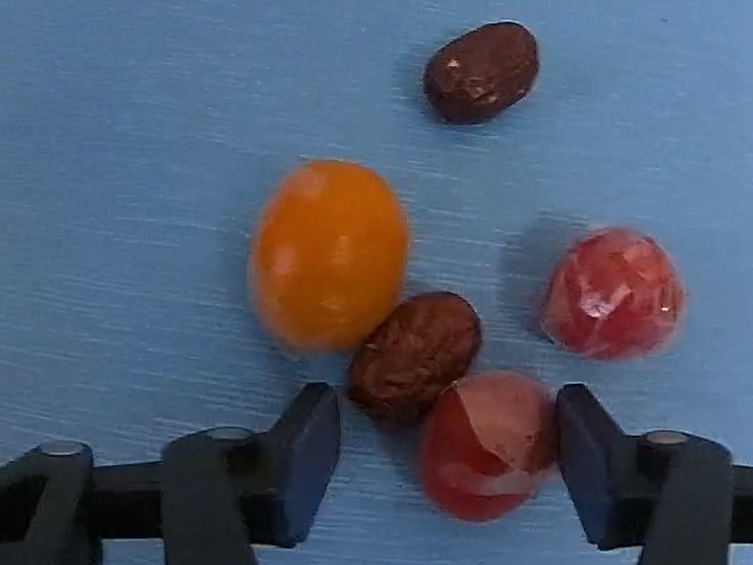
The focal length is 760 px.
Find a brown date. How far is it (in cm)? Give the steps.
Location: (415, 354)
Opposite edges: (365, 410), (468, 302)
Apparent size = √((468 - 365)² + (410 - 302)²) = 149 px
Actual size ≈ 3.2 cm
Depth = focal length · actual size / apparent size = 760 · 3.2 / 149 = 16.3 cm
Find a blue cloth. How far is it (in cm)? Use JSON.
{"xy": [66, 48], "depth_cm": 18.1}
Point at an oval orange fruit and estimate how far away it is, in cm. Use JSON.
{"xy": [329, 252], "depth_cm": 15.3}
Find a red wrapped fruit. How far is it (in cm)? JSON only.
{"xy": [485, 446], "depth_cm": 13.9}
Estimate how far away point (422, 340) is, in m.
0.16
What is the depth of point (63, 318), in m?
0.16
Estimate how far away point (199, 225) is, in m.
0.17
